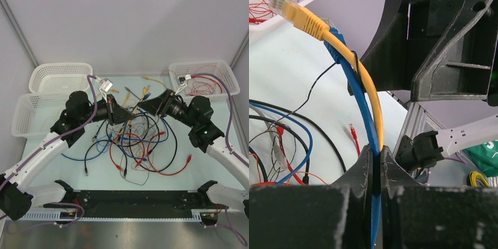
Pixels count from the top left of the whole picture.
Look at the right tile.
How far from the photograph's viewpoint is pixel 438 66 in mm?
125

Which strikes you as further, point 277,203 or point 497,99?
point 497,99

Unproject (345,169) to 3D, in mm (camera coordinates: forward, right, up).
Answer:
(499, -69, -109)

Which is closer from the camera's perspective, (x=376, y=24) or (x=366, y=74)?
(x=366, y=74)

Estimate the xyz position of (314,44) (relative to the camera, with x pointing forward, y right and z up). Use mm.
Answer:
(653, -190, 255)

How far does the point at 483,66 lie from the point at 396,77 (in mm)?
75

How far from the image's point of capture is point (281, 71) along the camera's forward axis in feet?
1.740

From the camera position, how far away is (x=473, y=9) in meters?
0.136

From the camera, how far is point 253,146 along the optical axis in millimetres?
406

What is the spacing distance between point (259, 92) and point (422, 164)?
0.437 metres

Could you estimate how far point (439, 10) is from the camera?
177 mm

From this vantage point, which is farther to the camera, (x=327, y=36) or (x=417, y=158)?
(x=417, y=158)

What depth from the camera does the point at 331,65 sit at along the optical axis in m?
0.652

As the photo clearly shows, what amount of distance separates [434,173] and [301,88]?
50.6 cm

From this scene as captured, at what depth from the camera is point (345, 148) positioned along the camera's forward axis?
535mm

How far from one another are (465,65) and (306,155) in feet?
1.320

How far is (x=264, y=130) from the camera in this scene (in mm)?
434
